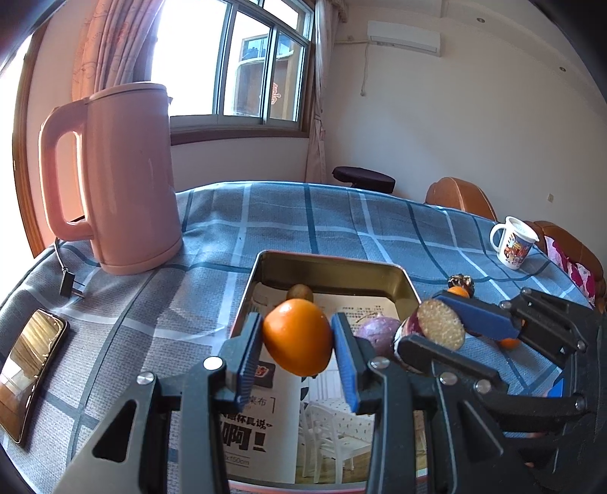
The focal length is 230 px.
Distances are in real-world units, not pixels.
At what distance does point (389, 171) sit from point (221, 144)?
181.4cm

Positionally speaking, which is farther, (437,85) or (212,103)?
(437,85)

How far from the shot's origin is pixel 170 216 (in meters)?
0.275

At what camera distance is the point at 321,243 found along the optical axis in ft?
1.113

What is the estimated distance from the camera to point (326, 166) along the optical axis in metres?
2.499

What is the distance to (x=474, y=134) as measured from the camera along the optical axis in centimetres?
161.0

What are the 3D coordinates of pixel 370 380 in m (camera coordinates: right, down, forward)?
(0.027, 0.044, 0.073)

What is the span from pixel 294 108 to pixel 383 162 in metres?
1.096

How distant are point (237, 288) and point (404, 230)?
0.309m

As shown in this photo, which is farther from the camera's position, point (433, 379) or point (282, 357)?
point (282, 357)

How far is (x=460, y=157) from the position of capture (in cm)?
180.7

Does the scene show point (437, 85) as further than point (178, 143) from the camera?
Yes

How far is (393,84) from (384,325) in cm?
265.8

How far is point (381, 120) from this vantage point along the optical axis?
2.028 metres

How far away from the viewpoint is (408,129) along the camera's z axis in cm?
194.4

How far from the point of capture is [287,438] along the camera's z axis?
0.118 m

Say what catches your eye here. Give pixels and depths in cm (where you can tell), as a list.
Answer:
- phone (29, 369)
- blue checked cloth (341, 220): 37.3 cm
- metal tray (326, 266): 23.3 cm
- white mug (513, 243)
- whole purple fruit (377, 331): 15.0 cm
- kiwi (300, 293)

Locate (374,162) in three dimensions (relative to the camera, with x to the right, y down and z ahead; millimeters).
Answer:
(849, -1063, 2280)
